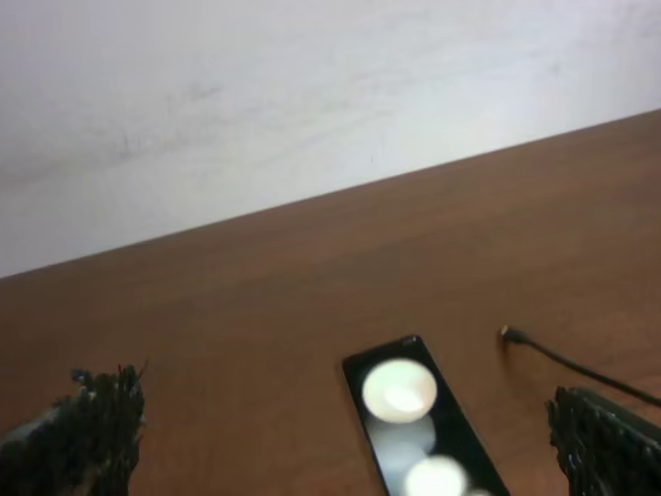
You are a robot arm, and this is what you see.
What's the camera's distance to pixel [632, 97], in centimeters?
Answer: 62
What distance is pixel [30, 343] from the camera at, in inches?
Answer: 19
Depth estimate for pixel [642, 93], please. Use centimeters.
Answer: 62
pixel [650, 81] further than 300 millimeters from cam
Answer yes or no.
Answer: Yes
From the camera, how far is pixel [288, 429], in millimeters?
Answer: 339
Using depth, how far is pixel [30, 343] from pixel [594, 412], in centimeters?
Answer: 56
